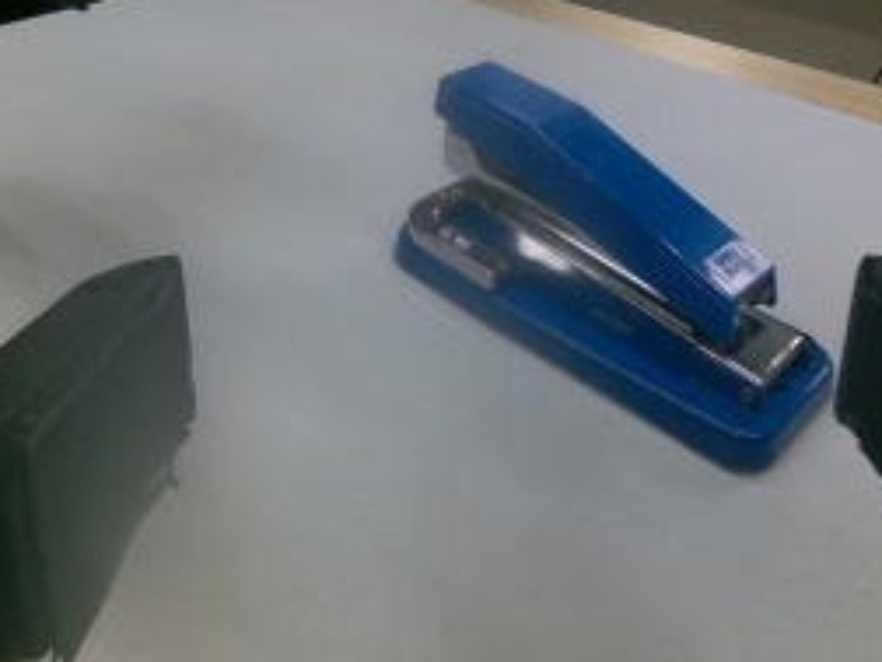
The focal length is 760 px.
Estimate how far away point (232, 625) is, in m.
0.154
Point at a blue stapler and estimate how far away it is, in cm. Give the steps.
Location: (565, 243)
Endpoints: (557, 358), (670, 181)
Span in pixels = sqrt((670 - 557)^2 + (358 - 181)^2) = 210 px
Real span ≈ 5.7 cm
Depth = focal length * real span / span in pixels = 760 * 5.7 / 210 = 20.6 cm
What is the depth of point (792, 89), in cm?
42.4
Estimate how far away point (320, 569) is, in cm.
16.4
